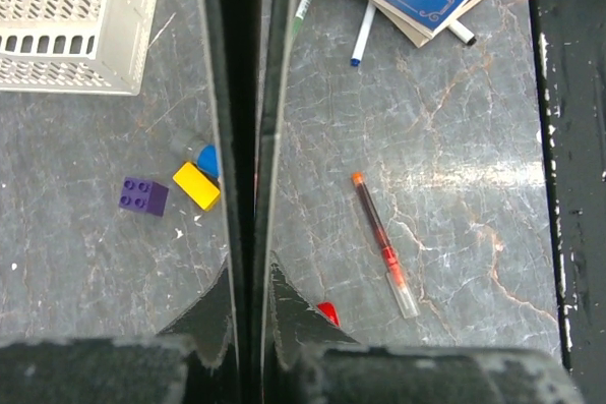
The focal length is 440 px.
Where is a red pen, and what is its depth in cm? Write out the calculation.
Location: (401, 290)
Edges: (352, 174), (412, 316)
Span in the image = √((412 − 352)² + (316 − 174)²) = 154 px
Actual span ≈ 14.2 cm
Depth = focal length × actual span / span in the image = 440 × 14.2 / 154 = 40.6 cm
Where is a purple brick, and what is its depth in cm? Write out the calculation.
Location: (143, 193)
Edges: (122, 191), (165, 201)
Span in the image = √((165 − 122)² + (201 − 191)²) = 44 px
Actual span ≈ 4.4 cm
Depth = focal length × actual span / span in the image = 440 × 4.4 / 44 = 44.0 cm
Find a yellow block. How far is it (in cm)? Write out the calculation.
Location: (188, 178)
Edges: (180, 168), (214, 203)
Span in the image = √((214 − 180)² + (203 − 168)²) = 49 px
Actual span ≈ 5.2 cm
Depth = focal length × actual span / span in the image = 440 × 5.2 / 49 = 46.7 cm
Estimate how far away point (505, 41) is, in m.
0.421
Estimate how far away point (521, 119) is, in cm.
40.6
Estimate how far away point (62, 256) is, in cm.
48.6
